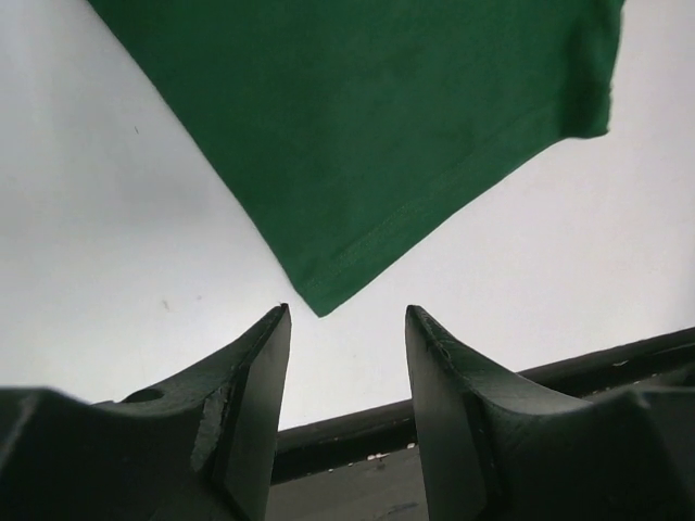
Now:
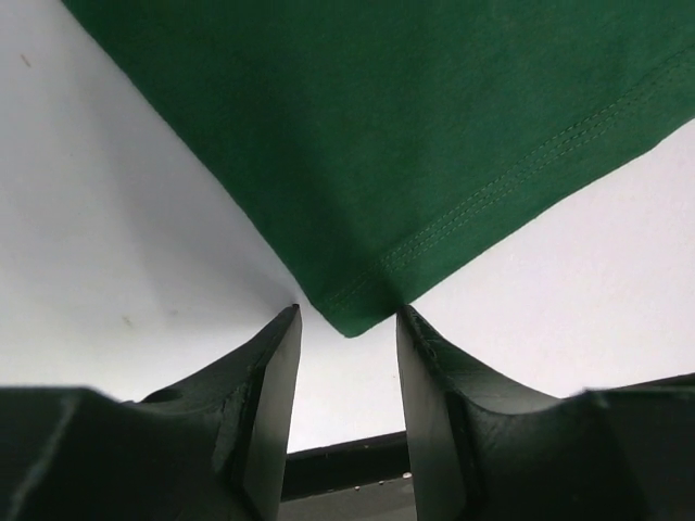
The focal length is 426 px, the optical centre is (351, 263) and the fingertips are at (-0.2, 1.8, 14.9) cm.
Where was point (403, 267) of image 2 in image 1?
[356, 261]
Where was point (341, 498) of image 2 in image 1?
[316, 482]
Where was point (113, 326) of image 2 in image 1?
[154, 309]
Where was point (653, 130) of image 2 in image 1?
[497, 170]
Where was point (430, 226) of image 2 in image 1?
[371, 232]
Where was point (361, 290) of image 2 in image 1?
[329, 277]
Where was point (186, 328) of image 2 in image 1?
[208, 310]
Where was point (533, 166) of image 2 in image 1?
[432, 192]
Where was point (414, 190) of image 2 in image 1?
[360, 207]
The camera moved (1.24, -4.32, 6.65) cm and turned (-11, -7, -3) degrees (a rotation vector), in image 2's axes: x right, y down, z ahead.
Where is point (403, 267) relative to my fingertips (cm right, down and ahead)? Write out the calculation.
Same point in image 1: (356, 261)
Lens distortion: small
Corrected for the turn = (356, 261) rotated by (11, 7, 3) degrees = (411, 179)
Parallax in y = 179 - 267 = -88 px
Pixels from centre = 179 - 263 = -84 px
Depth = (focal length · move down - pixels from centre · move ahead) / parallax = (426 · (-4.32) - (-84) · 6.65) / (-88) = (-1840.32 - (-558.6)) / (-88) = -1281.72 / (-88) = 14.6 cm
Right of the camera = (x - centre x) · depth / focal length = (403 - 351) · 14.6 / 426 = 1.8 cm
Down from the camera = (y - centre y) · depth / focal length = (267 - 263) · 14.6 / 426 = 0.1 cm
Offset = (right, down, depth) - fingertips = (1.8, 0.1, 14.6) - (-0.2, 1.8, 14.9) = (2.0, -1.7, -0.3) cm
Between the fingers? maybe
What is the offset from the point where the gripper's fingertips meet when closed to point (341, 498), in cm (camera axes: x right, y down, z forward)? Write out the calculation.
Same point in image 1: (316, 482)
Lens distortion: small
Corrected for the turn = (316, 482) rotated by (11, 7, 3) degrees = (360, 386)
Parallax in y = 386 - 498 = -112 px
Pixels from centre = 386 - 263 = 123 px
Depth = (focal length · move down - pixels from centre · move ahead) / parallax = (426 · (-4.32) - 123 · 6.65) / (-112) = (-1840.32 - 817.95) / (-112) = -2658.27 / (-112) = 23.7 cm
Right of the camera ≈ -0.6 cm
Down from the camera ≈ 13.2 cm
Offset = (right, down, depth) - fingertips = (-0.6, 13.2, 23.7) - (-0.2, 1.8, 14.9) = (-0.4, 11.4, 8.8) cm
Between the fingers? no
